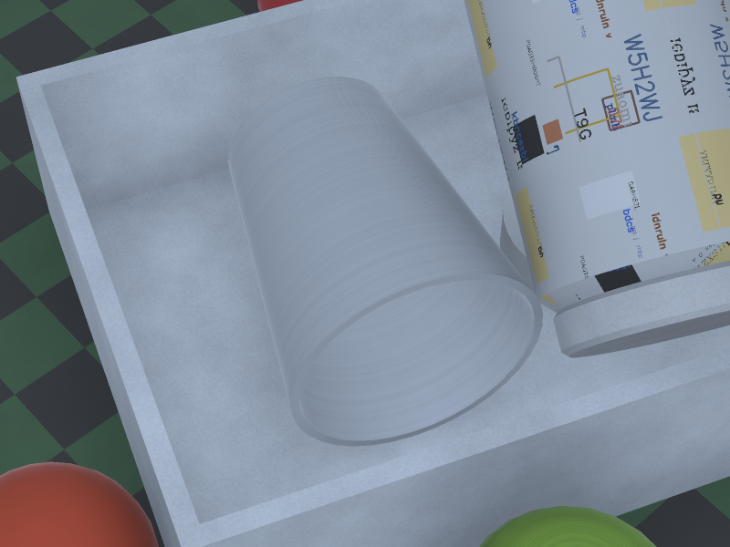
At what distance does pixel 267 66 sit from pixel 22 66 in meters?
0.131

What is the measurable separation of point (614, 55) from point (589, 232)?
55 mm

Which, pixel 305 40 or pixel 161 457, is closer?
pixel 161 457

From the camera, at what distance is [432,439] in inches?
22.60

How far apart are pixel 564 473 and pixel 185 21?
28.8cm

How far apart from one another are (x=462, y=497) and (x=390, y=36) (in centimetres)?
20.0

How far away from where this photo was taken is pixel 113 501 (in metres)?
0.498

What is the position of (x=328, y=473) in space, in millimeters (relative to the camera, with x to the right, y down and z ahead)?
(-13, 69, 566)

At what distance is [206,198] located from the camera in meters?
0.640

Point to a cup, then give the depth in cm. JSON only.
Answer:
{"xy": [363, 249], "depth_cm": 51.7}

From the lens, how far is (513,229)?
1.989 feet

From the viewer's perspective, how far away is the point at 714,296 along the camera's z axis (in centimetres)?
49.5

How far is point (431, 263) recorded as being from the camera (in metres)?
0.510

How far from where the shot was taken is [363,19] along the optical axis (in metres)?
0.612

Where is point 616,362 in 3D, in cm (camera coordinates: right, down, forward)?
(9.1, 3.2, 59.3)

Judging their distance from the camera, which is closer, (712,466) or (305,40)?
(712,466)

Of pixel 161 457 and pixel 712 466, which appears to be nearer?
pixel 161 457

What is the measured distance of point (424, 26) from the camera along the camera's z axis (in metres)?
0.628
